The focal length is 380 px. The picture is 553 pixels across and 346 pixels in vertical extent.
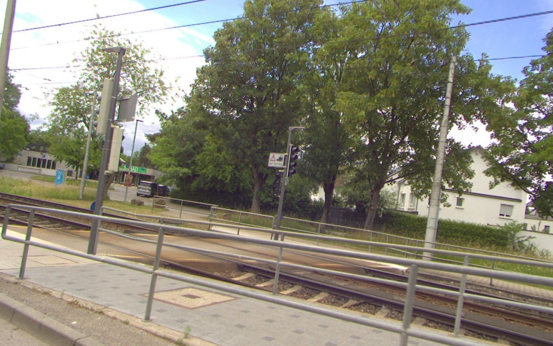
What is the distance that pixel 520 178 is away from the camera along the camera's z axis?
22.7 m

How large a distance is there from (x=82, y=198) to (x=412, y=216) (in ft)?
92.3

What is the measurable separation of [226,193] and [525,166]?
25276 millimetres

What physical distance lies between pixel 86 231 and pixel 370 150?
523 inches

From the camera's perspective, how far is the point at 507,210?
39.4 meters

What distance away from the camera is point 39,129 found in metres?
27.8

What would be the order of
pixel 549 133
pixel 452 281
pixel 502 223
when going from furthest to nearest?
pixel 502 223, pixel 549 133, pixel 452 281

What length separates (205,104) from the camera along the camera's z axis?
880 inches

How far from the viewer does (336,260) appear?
11.5 metres

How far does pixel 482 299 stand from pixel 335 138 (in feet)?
42.6

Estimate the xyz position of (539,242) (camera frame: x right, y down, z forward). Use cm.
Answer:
(2558, 651, 3598)

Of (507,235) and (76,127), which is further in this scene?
(507,235)

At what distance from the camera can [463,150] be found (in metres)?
18.7

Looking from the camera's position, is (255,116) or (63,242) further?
(255,116)

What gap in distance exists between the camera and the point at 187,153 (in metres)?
46.9

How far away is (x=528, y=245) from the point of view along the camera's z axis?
118ft

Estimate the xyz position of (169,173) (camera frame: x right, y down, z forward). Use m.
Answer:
(-10.69, 0.08, 38.58)

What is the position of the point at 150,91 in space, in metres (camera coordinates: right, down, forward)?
(-9.07, -5.58, 28.07)

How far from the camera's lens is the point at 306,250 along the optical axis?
1300 cm

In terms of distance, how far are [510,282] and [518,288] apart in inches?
68.8

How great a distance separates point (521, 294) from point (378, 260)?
432cm

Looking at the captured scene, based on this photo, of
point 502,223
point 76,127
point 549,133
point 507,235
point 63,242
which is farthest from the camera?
point 502,223

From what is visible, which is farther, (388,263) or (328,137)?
(328,137)
